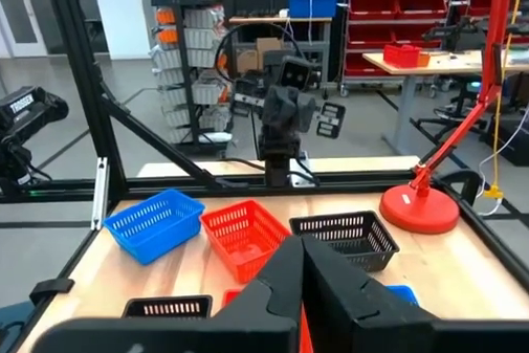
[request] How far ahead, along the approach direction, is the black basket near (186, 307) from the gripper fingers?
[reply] 266 millimeters.
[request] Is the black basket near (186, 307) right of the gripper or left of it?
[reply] Left.
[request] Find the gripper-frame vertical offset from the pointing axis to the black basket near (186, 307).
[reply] 245 millimeters down.
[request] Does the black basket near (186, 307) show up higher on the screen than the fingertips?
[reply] No.
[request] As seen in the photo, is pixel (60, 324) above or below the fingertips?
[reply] Below.
